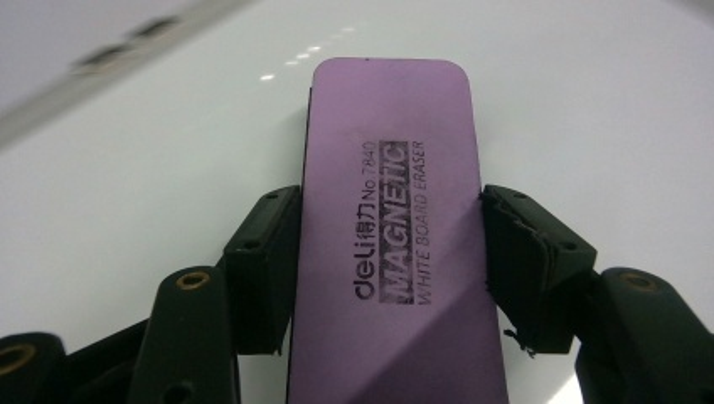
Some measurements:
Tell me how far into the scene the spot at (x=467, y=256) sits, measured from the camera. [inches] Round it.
The camera is 3 in from the spot at (x=467, y=256).
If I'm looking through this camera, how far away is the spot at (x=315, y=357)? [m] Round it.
Looks like 0.08 m.
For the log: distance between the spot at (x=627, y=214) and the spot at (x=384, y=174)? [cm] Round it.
Approximately 10 cm.
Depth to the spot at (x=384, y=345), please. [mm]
Depth: 78 mm.
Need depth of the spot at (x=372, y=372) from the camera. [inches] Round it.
The camera is 3 in from the spot at (x=372, y=372).
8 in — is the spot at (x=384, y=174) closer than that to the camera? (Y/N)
Y
